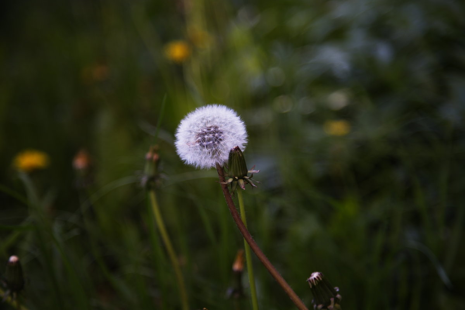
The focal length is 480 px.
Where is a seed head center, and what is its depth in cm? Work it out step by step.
Pixel: (209, 137)
Opposite edges: (197, 141), (222, 133)
Apparent size = √((222 − 197)² + (141 − 133)²) = 26 px
Actual size ≈ 1.6 cm
Distance = focal length × actual size / apparent size = 480 × 1.6 / 26 = 29.5 cm
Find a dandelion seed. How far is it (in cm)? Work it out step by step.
Pixel: (209, 136)
Opposite edges: (177, 152), (241, 119)
Apparent size = √((241 − 177)² + (152 − 119)²) = 72 px
Actual size ≈ 4.3 cm
Distance = focal length × actual size / apparent size = 480 × 4.3 / 72 = 28.7 cm
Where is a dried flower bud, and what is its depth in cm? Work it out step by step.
Pixel: (237, 277)
Opposite edges: (234, 298), (241, 248)
Apparent size = √((241 − 234)² + (298 − 248)²) = 50 px
Actual size ≈ 3.7 cm
Distance = focal length × actual size / apparent size = 480 × 3.7 / 50 = 35.5 cm
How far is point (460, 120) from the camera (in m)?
0.535
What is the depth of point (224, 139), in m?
0.286
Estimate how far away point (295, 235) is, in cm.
50.1
